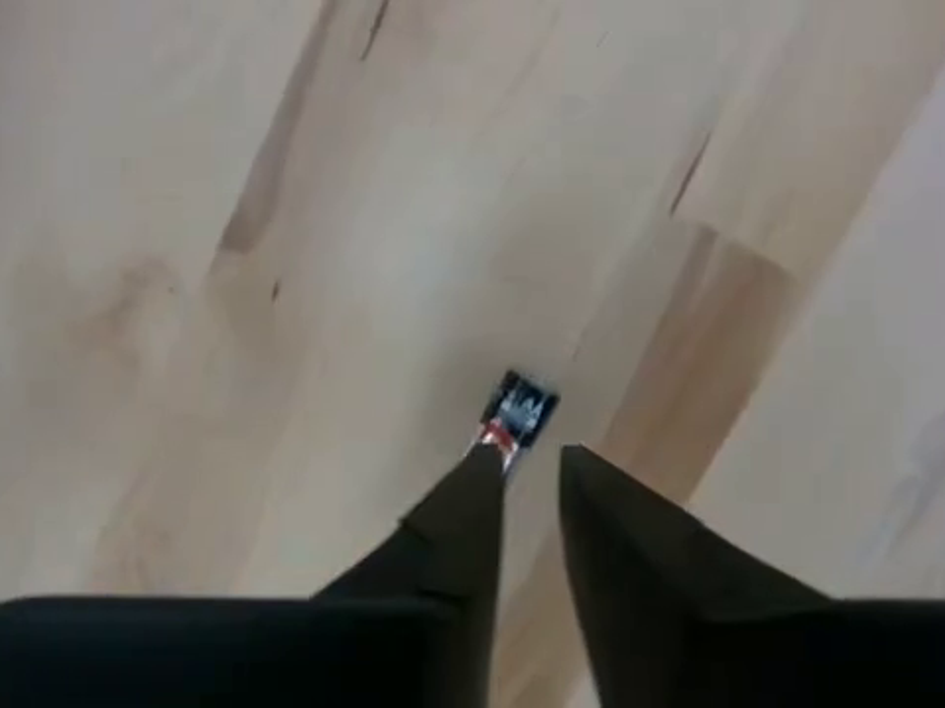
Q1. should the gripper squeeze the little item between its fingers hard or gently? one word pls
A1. gently

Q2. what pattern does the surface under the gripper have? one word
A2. woodgrain

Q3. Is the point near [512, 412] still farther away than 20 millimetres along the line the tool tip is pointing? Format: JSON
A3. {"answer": true}

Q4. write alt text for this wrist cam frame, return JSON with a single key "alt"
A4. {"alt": "Dark gripper fingers over a small black, white and red item on a light wooden surface"}

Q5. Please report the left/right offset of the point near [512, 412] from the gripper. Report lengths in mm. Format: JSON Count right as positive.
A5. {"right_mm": -1}

